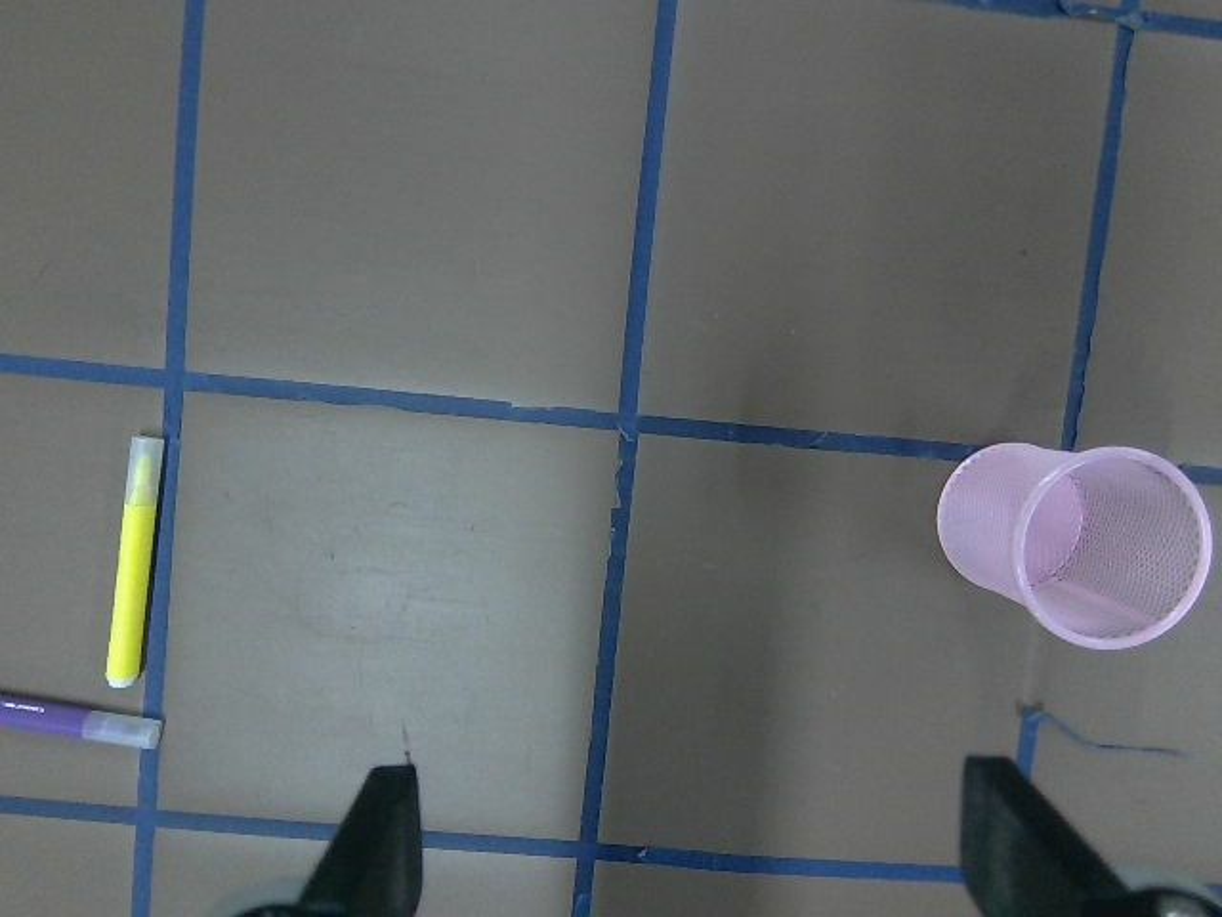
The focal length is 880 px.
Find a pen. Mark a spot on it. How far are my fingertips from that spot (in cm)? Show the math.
Where the fingertips would meet: at (684, 779), depth ≈ 16.0 cm
Pen: at (138, 530), depth ≈ 46.1 cm
Ahead = object depth − fingertip depth = 46.1 − 16.0 = 30.1 cm
Right of the fingertips ≈ -26.3 cm
Down from the fingertips ≈ -2.0 cm
Straight-line distance = √(ahead² + right² + down²) = √(30.1² + (-26.3)² + (-2.0)²) = 40.0 cm
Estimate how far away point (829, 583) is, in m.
0.485
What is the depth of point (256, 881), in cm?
48.6
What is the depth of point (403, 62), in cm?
45.4
